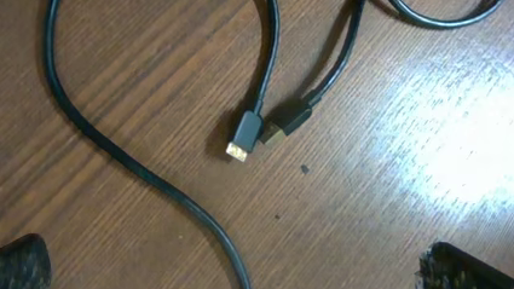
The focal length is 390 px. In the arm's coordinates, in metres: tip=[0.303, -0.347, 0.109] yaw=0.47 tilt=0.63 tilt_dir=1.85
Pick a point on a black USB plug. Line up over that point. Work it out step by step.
Black USB plug: at (240, 149)
Going straight down, the gripper lands at: (212, 219)
Offset right in the image: about 0.014 m
Offset up in the image: about 0.038 m
Image right, in the arm's axes = (cos(yaw), sin(yaw)) = (cos(0.47), sin(0.47)) = (0.892, 0.453)
Image up, in the arm's axes = (-sin(yaw), cos(yaw)) = (-0.453, 0.892)
Move = offset right * image right + offset up * image up = 0.014 * (0.892, 0.453) + 0.038 * (-0.453, 0.892) = (-0.005, 0.040) m
New position = tip + move = (0.303, -0.347) + (-0.005, 0.040) = (0.298, -0.307) m
Length of the move = sqrt((-0.005)^2 + 0.040^2) = 0.040 m
Already lined up (within 0.02 m)? 0.040 >= 0.02, so no
